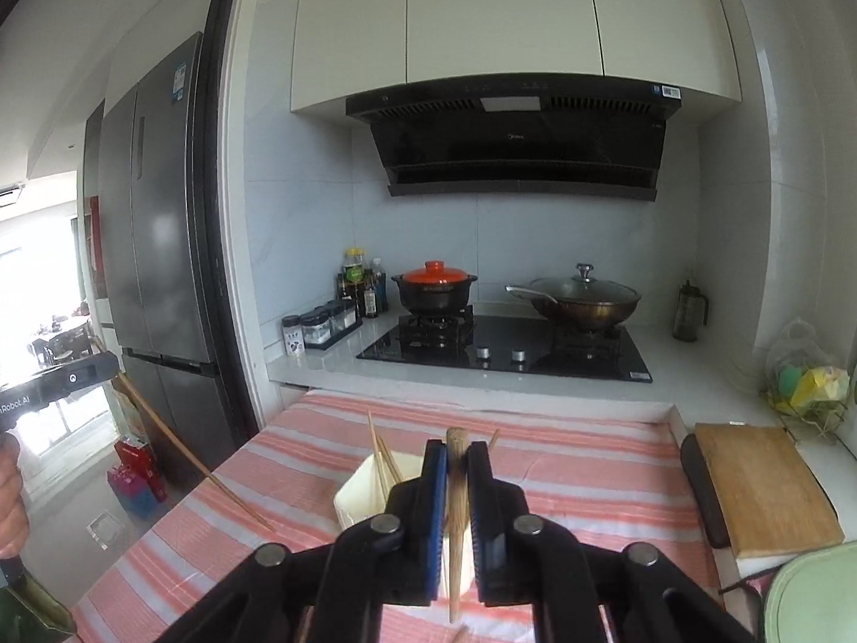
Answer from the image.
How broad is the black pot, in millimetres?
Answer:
approximately 204 millimeters
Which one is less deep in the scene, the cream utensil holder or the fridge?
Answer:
the cream utensil holder
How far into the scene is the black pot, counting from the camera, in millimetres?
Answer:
approximately 1010 millimeters
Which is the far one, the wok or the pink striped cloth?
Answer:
the wok
